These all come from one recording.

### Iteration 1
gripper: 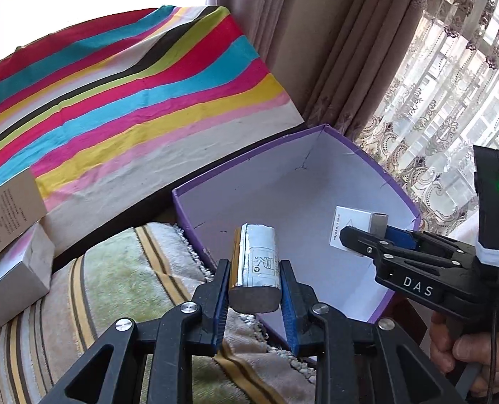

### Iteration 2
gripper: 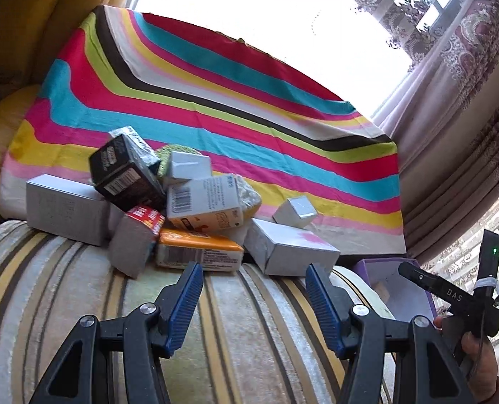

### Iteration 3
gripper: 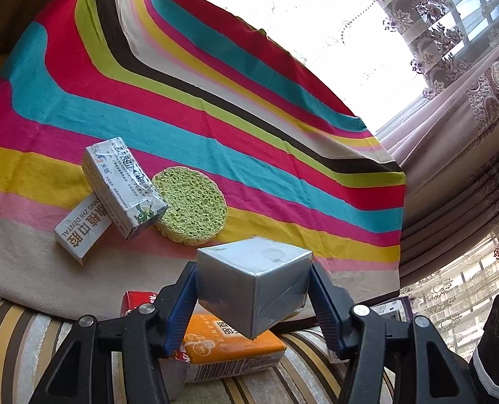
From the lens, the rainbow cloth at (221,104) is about 0.375 m away.
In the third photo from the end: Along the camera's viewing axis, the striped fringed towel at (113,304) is 0.103 m out.
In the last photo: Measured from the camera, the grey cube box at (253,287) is 0.078 m away.
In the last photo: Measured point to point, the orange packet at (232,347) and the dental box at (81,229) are 0.125 m apart.
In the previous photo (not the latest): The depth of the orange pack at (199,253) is 0.175 m.
